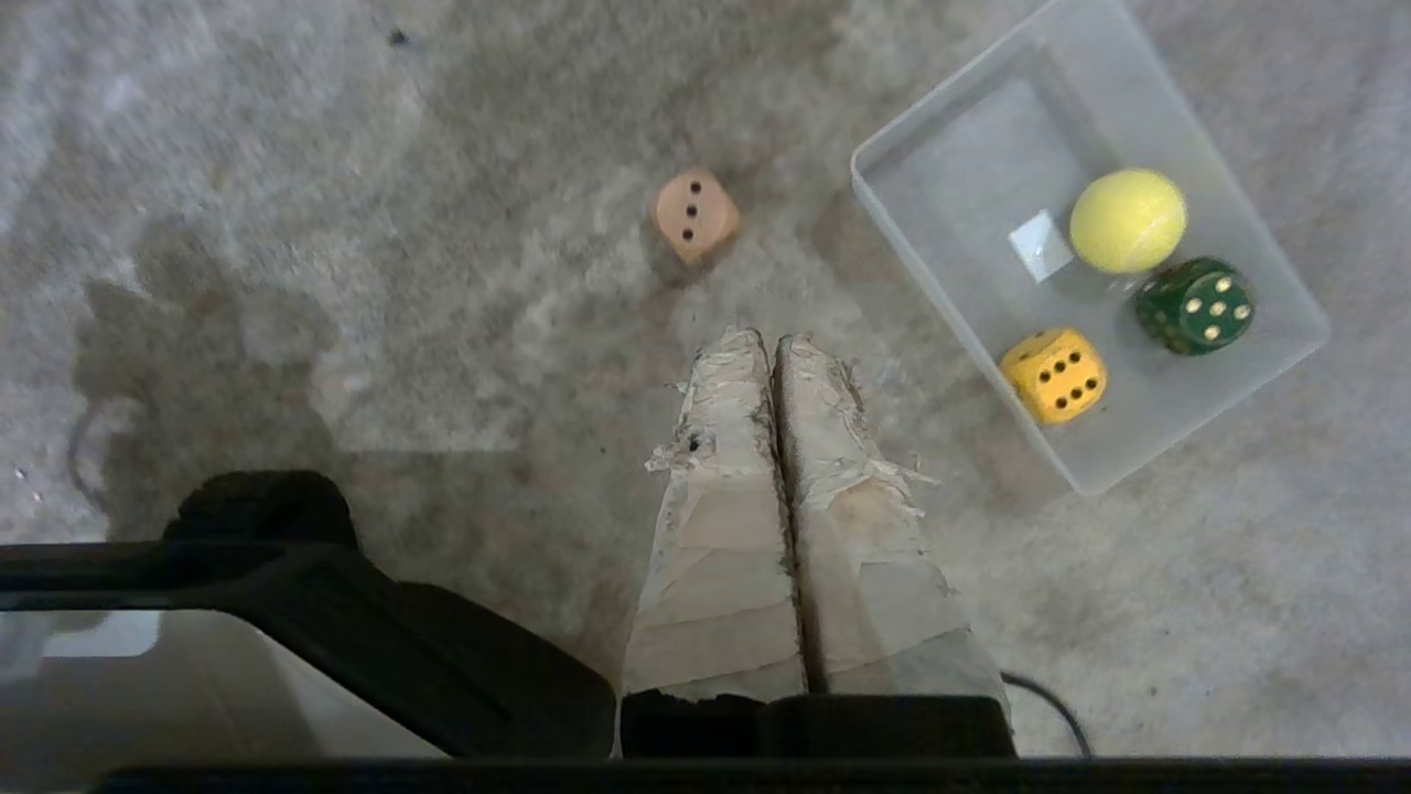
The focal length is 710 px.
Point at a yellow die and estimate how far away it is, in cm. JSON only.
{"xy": [1054, 374], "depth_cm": 45.5}
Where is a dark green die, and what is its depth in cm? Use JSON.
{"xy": [1195, 304], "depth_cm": 44.6}
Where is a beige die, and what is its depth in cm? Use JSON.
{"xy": [695, 214], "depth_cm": 45.6}
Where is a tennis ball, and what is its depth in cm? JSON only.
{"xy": [1129, 220], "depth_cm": 43.5}
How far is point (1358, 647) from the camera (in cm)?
53.4
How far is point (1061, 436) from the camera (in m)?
0.501
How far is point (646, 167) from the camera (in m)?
0.498
